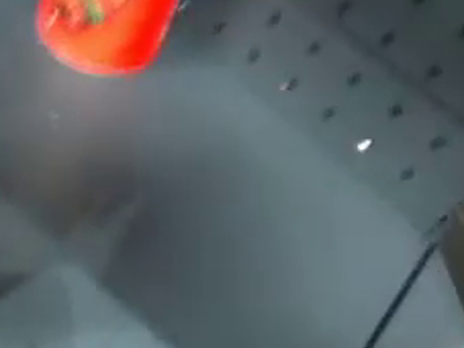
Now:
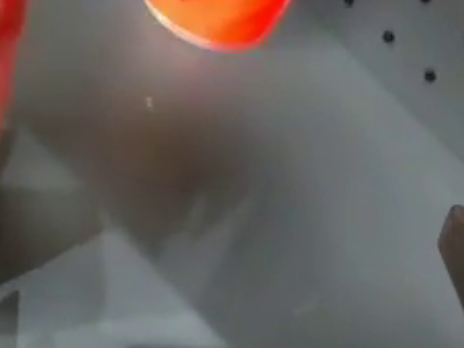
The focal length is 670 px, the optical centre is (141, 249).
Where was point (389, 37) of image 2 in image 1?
[253, 57]
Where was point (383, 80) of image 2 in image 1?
[255, 93]
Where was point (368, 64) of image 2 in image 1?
[240, 79]
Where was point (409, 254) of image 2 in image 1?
[286, 232]
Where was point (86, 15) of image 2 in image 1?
out of view
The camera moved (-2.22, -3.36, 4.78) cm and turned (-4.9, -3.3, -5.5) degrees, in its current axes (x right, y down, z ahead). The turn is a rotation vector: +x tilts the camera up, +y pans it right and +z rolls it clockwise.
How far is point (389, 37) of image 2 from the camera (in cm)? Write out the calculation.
Same point in image 1: (253, 57)
Lens distortion: small
With the camera's turn undone = (253, 57) rotated by (4.9, 3.3, 5.5) degrees = (318, 5)
Shift in x = 318 − 389 = -71 px
Pixels from centre = 318 − 141 = 177 px
Depth = (focal length × move right − pixels from centre × move ahead) / shift = (670 × (-2.22) − 177 × 4.78) / (-71) = (-1487.4 − 846.06) / (-71) = -2333.46 / (-71) = 32.9 cm
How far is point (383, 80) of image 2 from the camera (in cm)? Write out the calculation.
Same point in image 1: (255, 93)
Lens distortion: small
With the camera's turn undone = (255, 93) rotated by (4.9, 3.3, 5.5) degrees = (316, 43)
Shift in x = 316 − 383 = -67 px
Pixels from centre = 316 − 141 = 175 px
Depth = (focal length × move right − pixels from centre × move ahead) / shift = (670 × (-2.22) − 175 × 4.78) / (-67) = (-1487.4 − 836.5) / (-67) = -2323.9 / (-67) = 34.7 cm
